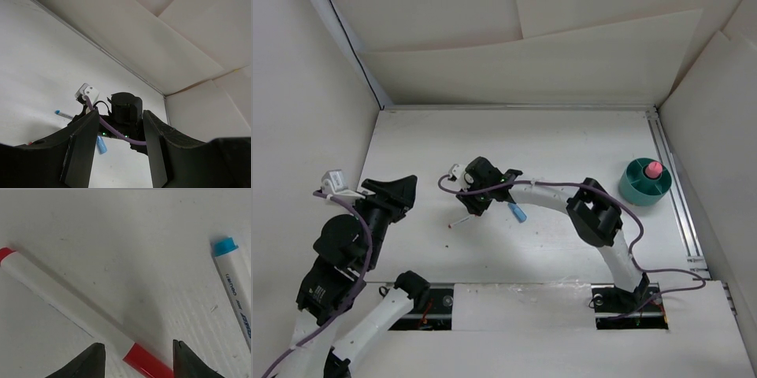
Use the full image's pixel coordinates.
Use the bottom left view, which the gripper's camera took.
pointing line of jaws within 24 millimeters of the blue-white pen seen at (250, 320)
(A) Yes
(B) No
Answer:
B
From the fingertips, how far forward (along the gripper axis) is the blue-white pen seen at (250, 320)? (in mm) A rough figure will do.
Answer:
18 millimeters
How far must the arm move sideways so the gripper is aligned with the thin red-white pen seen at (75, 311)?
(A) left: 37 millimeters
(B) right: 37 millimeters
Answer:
A
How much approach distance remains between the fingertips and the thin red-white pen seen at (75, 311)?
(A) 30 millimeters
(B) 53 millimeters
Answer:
A
